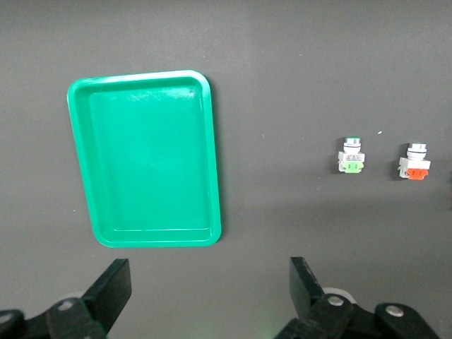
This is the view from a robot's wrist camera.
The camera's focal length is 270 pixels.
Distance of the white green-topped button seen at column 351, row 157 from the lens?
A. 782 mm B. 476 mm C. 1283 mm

B

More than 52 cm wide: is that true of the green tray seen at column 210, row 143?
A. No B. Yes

A

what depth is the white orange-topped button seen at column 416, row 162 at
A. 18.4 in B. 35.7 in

A

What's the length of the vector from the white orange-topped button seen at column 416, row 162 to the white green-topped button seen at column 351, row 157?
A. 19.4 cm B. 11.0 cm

B

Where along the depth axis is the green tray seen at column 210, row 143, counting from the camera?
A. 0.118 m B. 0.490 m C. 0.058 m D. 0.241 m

B

